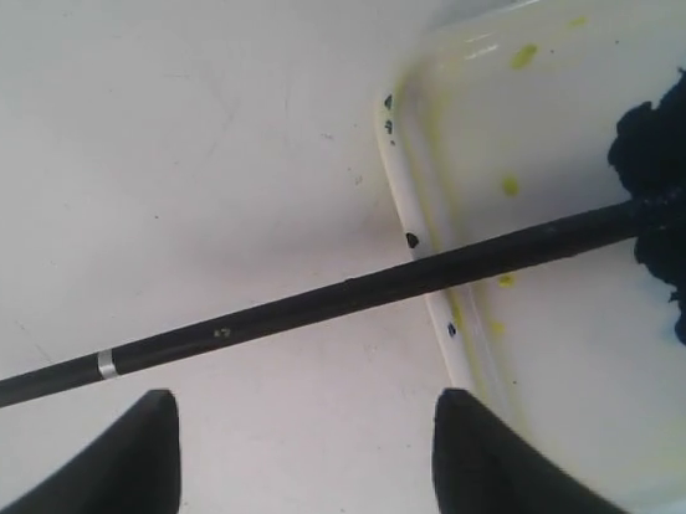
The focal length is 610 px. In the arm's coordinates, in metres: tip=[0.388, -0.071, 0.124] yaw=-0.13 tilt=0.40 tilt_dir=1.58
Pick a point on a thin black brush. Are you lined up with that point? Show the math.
Thin black brush: pixel (313, 303)
Spot straight below the gripper: (319, 367)
Gap right in the image ≈ -0.002 m
Gap up in the image ≈ 0.024 m
Image right, in the arm's axes = (cos(yaw), sin(yaw)) = (cos(-0.13), sin(-0.13)) = (0.992, -0.130)
Image up, in the arm's axes = (-sin(yaw), cos(yaw)) = (0.130, 0.992)
Move = gap right · image right + gap up · image up = -0.002 · (0.992, -0.130) + 0.024 · (0.130, 0.992) = (0.001, 0.024) m
Goal = tip + move = (0.388, -0.071) + (0.001, 0.024) = (0.389, -0.047) m
Length of the move = √(0.001² + 0.024²) = 0.024 m
Lined up (within 0.02 m)? 0.024 ≥ 0.02, so no
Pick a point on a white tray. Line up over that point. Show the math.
White tray: pixel (420, 250)
Spot straight below the gripper: (319, 367)
Gap right in the image ≈ 0.035 m
Gap up in the image ≈ 0.042 m
Image right, in the arm's axes = (cos(yaw), sin(yaw)) = (cos(-0.13), sin(-0.13)) = (0.992, -0.130)
Image up, in the arm's axes = (-sin(yaw), cos(yaw)) = (0.130, 0.992)
Move = gap right · image right + gap up · image up = 0.035 · (0.992, -0.130) + 0.042 · (0.130, 0.992) = (0.040, 0.037) m
Goal = tip + move = (0.388, -0.071) + (0.040, 0.037) = (0.428, -0.034) m
Length of the move = √(0.040² + 0.037²) = 0.054 m
Lined up to begin with (within 0.02 m)? 0.054 ≥ 0.02, so no
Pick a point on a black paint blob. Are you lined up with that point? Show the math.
Black paint blob: pixel (661, 186)
Spot straight below the gripper: (319, 367)
Gap right in the image ≈ 0.121 m
Gap up in the image ≈ 0.065 m
Image right, in the arm's axes = (cos(yaw), sin(yaw)) = (cos(-0.13), sin(-0.13)) = (0.992, -0.130)
Image up, in the arm's axes = (-sin(yaw), cos(yaw)) = (0.130, 0.992)
Move = gap right · image right + gap up · image up = 0.121 · (0.992, -0.130) + 0.065 · (0.130, 0.992) = (0.128, 0.049) m
Goal = tip + move = (0.388, -0.071) + (0.128, 0.049) = (0.516, -0.022) m
Length of the move = √(0.128² + 0.049²) = 0.137 m
Lined up (within 0.02 m)? 0.137 ≥ 0.02, so no
